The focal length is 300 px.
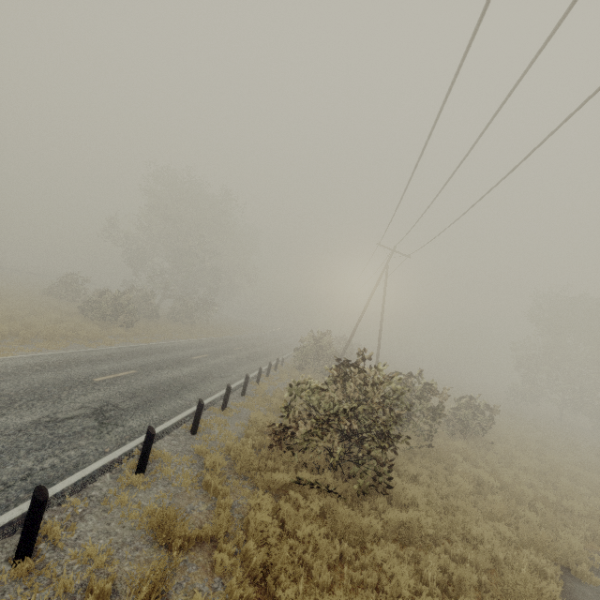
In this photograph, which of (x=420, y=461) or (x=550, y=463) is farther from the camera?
(x=550, y=463)

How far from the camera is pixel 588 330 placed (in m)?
31.8

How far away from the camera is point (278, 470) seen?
8.18 m

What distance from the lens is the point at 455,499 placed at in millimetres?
9312

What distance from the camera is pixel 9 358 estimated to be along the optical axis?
11.1m

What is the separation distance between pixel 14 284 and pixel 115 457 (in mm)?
33338

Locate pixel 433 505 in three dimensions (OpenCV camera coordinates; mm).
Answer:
(3761, 5793, 8445)

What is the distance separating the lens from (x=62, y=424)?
7.48 meters

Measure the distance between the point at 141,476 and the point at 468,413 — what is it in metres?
15.8

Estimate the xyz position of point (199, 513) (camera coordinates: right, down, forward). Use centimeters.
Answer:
(-203, 429, 603)

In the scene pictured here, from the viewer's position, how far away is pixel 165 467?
7.24 m

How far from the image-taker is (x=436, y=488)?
30.0 feet

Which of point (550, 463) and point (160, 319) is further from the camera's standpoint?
point (160, 319)

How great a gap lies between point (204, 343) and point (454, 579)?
72.1 ft

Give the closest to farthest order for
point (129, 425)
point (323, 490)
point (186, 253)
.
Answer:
point (323, 490) → point (129, 425) → point (186, 253)

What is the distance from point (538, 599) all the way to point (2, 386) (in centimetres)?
1383

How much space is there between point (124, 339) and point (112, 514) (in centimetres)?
1590

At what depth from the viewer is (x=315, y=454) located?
32.6 ft

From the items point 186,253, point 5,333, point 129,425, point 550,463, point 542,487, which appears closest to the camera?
point 129,425

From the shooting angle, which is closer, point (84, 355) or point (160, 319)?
point (84, 355)

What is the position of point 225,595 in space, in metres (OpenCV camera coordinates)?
(-1.06, 4.22, 4.28)
